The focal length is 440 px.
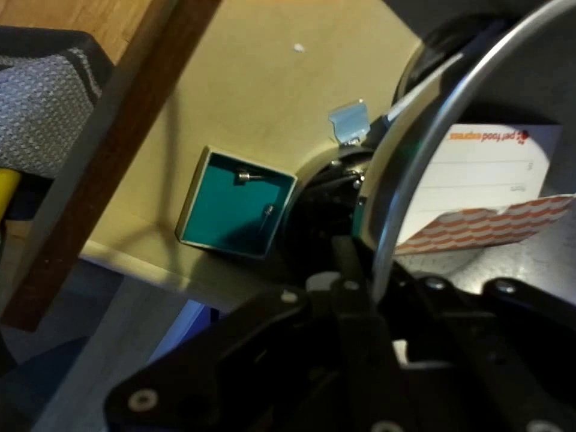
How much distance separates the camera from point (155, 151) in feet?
1.001

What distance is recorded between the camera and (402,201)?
0.133 m

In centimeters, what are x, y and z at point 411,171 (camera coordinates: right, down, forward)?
(3.7, -1.3, 13.1)

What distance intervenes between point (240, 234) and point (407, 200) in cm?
22.6

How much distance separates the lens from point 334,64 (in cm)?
32.7

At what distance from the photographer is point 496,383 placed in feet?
0.266

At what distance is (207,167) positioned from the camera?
317 millimetres

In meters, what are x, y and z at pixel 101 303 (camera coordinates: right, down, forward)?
(-0.660, 0.311, 1.538)

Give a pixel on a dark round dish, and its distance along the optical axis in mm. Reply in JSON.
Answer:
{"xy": [322, 209], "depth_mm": 350}

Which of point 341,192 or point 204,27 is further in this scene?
point 341,192

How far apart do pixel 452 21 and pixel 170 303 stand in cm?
147.1

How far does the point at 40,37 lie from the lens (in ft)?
3.630

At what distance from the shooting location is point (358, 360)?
9.0 centimetres

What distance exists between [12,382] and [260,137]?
1.683 metres

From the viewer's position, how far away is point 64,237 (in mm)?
192

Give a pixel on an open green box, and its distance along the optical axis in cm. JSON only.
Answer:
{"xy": [235, 206], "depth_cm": 33.6}

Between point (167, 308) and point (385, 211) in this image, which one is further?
point (167, 308)

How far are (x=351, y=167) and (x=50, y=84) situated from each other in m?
0.996

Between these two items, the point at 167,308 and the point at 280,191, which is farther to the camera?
the point at 167,308
